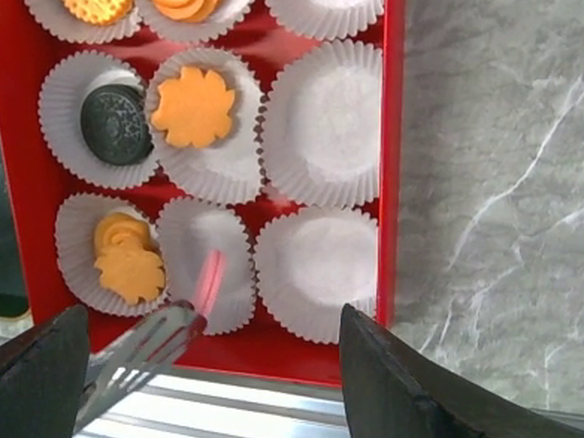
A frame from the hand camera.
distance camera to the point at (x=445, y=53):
29.4 centimeters.
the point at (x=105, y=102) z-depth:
32.6 centimeters.
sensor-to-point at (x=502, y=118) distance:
29.6 centimeters.
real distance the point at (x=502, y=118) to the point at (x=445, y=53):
4.2 centimeters.
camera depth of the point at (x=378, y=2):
28.0 centimeters.
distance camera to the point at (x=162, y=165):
31.5 centimeters.
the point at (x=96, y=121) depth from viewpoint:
33.0 centimeters.
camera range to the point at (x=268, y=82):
31.3 centimeters.
